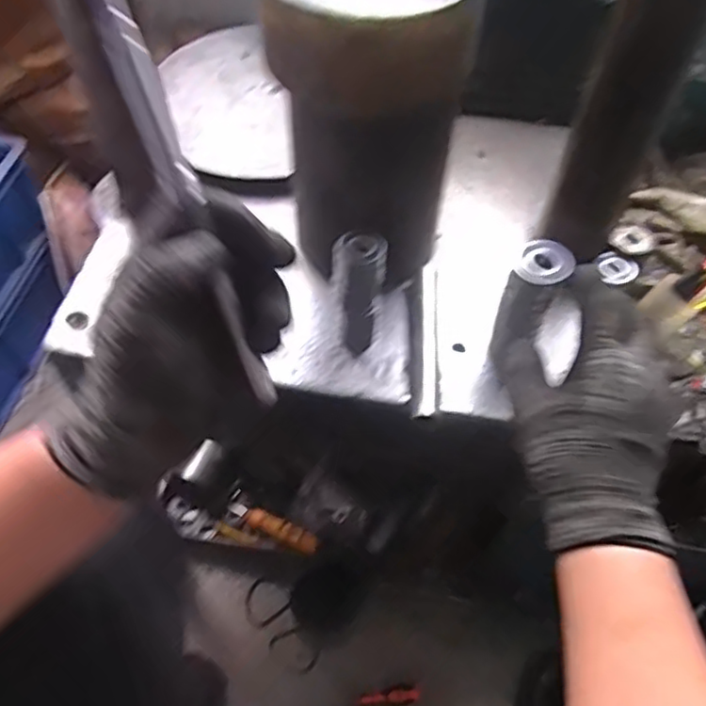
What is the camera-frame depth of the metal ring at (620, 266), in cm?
58.3
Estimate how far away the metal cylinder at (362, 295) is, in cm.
52.6
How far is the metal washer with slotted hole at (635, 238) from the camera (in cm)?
59.5
